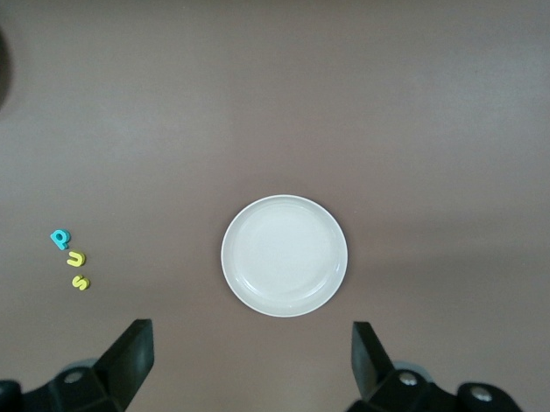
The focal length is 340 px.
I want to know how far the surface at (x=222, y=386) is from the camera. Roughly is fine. The surface at (x=222, y=386) sits about 23 inches away.
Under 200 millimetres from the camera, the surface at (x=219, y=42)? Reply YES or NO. NO
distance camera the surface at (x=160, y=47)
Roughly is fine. The surface at (x=160, y=47) sits about 20 inches away.
